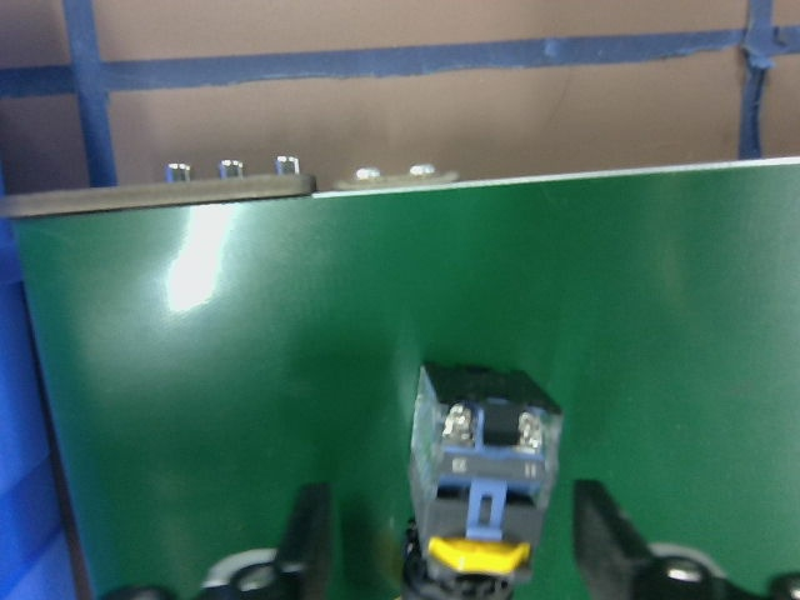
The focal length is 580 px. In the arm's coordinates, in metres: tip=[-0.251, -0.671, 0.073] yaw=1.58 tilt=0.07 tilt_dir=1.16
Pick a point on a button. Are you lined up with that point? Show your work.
Button: pixel (485, 463)
Where the gripper would land: (448, 510)
Gap right in the picture: about 0.006 m
Gap up in the picture: about 0.023 m
Picture right, in the arm's axes = (cos(yaw), sin(yaw)) = (cos(1.58), sin(1.58)) = (-0.009, 1.000)
Picture up, in the arm's axes = (-sin(yaw), cos(yaw)) = (-1.000, -0.009)
Move = gap right * picture right + gap up * picture up = 0.006 * (-0.009, 1.000) + 0.023 * (-1.000, -0.009) = (-0.023, 0.006) m
New position = tip + move = (-0.251, -0.671) + (-0.023, 0.006) = (-0.274, -0.665) m
Distance to move = sqrt((-0.023)^2 + 0.006^2) = 0.024 m
Lined up (within 0.02 m)? 0.024 >= 0.02, so no
